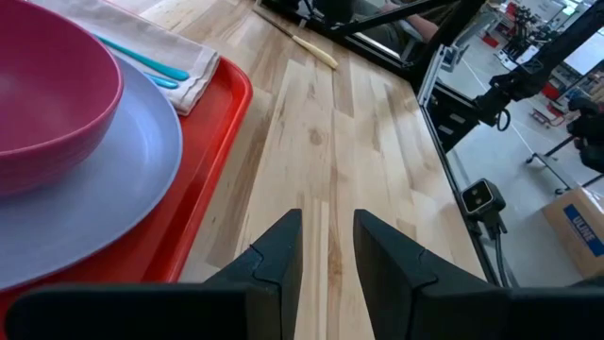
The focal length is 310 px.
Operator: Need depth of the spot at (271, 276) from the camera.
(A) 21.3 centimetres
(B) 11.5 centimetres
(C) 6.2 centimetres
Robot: C
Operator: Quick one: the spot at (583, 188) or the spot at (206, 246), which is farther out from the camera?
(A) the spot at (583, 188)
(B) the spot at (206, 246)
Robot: A
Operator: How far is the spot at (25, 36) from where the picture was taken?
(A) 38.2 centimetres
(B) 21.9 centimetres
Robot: B
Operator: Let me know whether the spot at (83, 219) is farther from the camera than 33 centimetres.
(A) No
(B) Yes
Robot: A
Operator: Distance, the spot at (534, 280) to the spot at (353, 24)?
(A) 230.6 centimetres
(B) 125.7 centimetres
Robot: A
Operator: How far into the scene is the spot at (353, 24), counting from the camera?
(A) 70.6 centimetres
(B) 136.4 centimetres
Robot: A
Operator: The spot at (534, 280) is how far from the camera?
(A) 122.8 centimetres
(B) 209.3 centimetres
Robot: B
